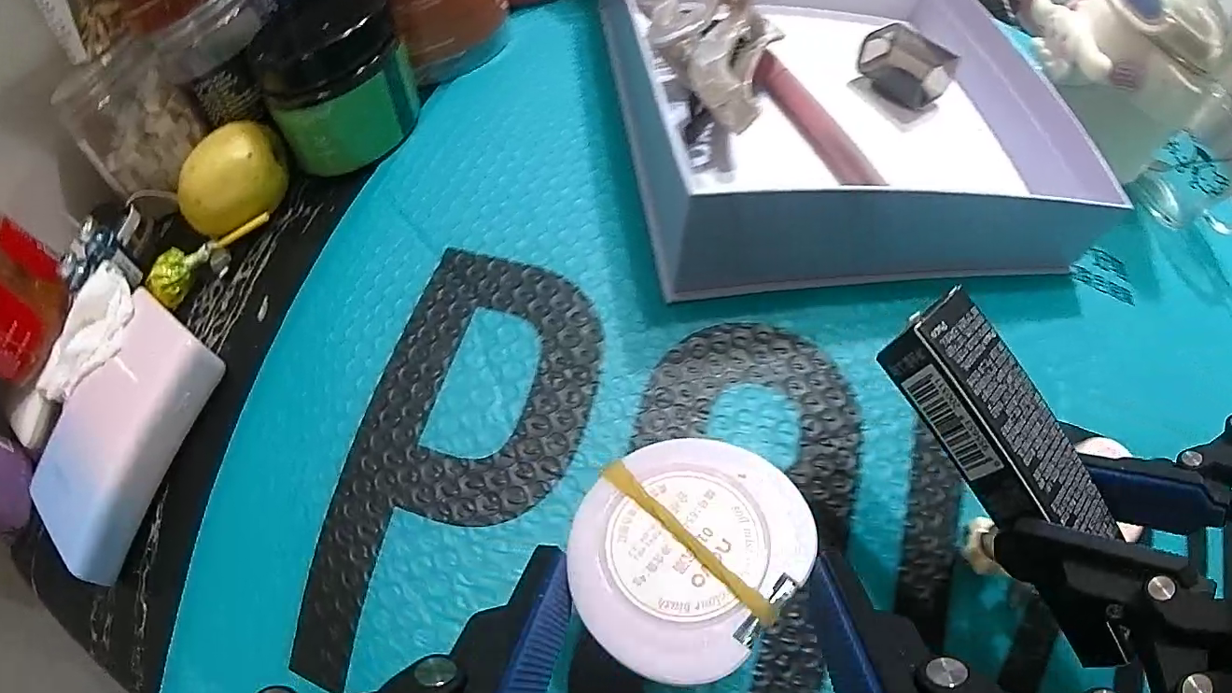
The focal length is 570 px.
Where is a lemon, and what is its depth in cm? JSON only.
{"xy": [231, 187], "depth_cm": 17.9}
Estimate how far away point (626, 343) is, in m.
0.206
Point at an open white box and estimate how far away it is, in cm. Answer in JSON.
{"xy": [875, 238], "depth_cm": 19.8}
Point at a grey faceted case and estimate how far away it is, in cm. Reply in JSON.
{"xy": [907, 65], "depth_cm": 24.9}
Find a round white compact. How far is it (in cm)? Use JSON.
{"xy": [684, 565], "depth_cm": 11.6}
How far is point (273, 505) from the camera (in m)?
0.169
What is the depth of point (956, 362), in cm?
12.5
